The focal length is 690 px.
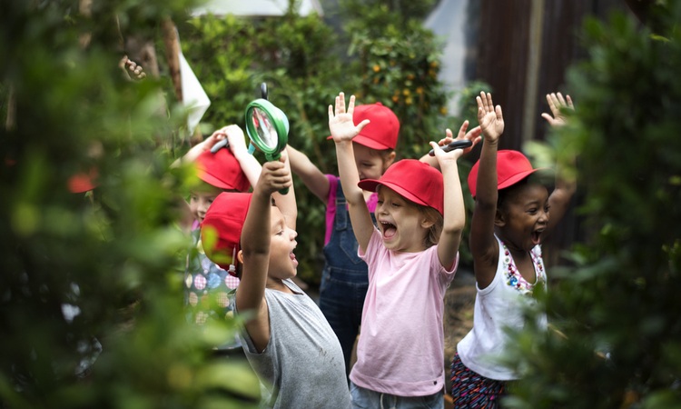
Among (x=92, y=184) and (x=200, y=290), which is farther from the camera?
(x=200, y=290)

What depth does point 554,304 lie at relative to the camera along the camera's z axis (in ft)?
4.66

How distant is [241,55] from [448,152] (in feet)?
12.9

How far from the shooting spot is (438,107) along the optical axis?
545cm

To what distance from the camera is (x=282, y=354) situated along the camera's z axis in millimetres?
2289

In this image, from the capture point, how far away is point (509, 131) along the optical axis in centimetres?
641

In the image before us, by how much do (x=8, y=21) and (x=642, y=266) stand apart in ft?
3.80

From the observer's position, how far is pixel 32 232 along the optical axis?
980mm

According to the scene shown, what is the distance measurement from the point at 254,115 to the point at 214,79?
12.8 ft

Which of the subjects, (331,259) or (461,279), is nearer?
(331,259)

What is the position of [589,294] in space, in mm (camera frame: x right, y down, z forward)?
(484, 174, 1350)

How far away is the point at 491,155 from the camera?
2.52 m

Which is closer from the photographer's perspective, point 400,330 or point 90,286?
point 90,286

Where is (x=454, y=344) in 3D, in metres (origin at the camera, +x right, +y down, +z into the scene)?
(0.80, 0.99, 4.90)

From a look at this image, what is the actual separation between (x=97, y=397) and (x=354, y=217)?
6.19 ft

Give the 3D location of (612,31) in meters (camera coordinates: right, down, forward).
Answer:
(0.48, -0.31, 1.23)

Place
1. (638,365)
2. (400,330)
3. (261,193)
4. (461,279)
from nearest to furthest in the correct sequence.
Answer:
(638,365), (261,193), (400,330), (461,279)

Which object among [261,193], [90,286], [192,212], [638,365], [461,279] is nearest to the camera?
[90,286]

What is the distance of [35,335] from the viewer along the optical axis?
1044 millimetres

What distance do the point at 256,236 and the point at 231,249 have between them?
1.60ft

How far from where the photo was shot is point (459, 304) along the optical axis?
18.7 ft

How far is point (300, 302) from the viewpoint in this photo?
2479mm

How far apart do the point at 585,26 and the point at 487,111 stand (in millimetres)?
1324
